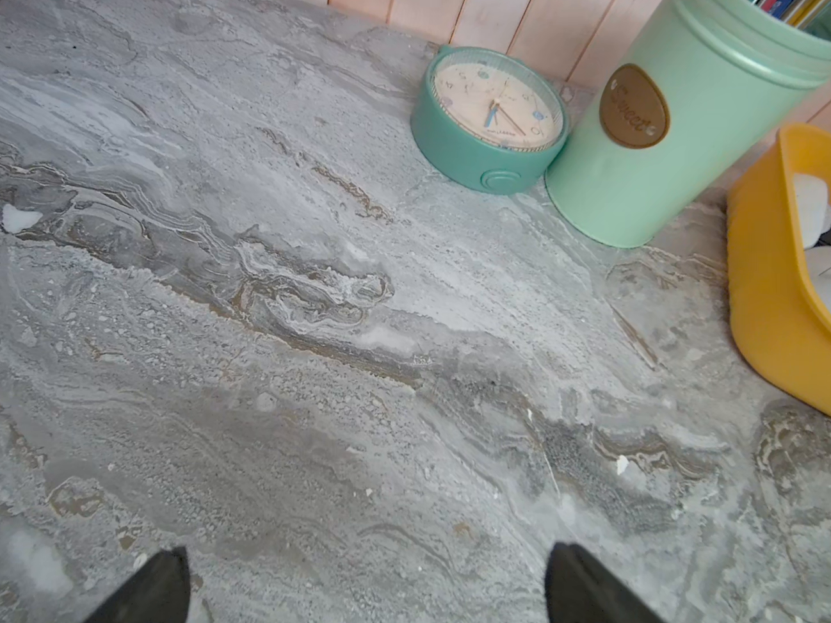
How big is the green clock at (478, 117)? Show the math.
Actual size ≈ 11.1 cm
Edges: (419, 94), (559, 150)
Apparent size = √((559 − 419)² + (150 − 94)²) = 151 px
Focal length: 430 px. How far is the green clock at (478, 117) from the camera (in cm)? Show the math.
Depth = focal length × actual size / apparent size = 430 × 11.1 / 151 = 31.6 cm
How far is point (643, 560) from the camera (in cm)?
23.4
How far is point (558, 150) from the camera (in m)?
0.32
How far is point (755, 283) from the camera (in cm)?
31.0
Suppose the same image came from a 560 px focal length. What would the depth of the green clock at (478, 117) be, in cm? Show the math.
Depth = focal length × actual size / apparent size = 560 × 11.1 / 151 = 41.2 cm
